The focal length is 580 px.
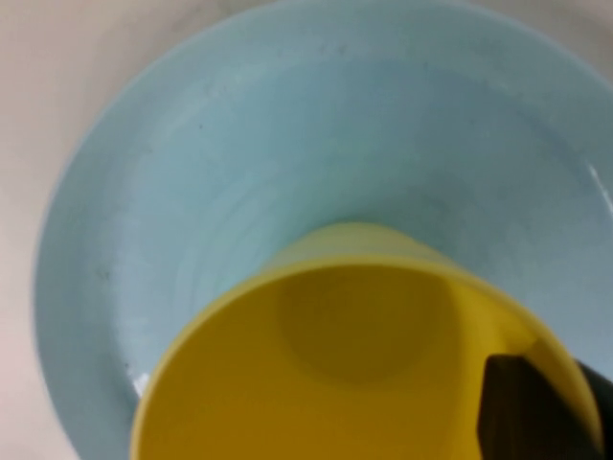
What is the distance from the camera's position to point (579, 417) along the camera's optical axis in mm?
95

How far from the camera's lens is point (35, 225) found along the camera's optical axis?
0.176 metres

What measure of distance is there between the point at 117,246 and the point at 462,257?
10.2 cm

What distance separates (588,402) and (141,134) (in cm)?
12.7

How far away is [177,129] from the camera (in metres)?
0.163

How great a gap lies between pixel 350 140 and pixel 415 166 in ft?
0.064

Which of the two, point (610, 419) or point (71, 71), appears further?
point (71, 71)

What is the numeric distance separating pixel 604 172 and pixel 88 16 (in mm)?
146

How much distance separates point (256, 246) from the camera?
0.561 ft

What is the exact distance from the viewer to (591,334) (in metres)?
0.170

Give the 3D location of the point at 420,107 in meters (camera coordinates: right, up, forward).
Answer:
(0.033, 0.035, 0.157)

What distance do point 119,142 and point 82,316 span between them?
0.055 metres

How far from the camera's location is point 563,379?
4.05 inches

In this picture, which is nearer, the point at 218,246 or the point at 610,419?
the point at 610,419

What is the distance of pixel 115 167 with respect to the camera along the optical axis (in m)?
0.166

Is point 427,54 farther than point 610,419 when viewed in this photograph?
Yes

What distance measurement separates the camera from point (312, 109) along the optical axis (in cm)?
15.9

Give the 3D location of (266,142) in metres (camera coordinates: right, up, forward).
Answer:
(-0.009, 0.026, 0.162)

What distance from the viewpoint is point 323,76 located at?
0.156m

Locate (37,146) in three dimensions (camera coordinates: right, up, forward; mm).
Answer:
(-76, 26, 170)
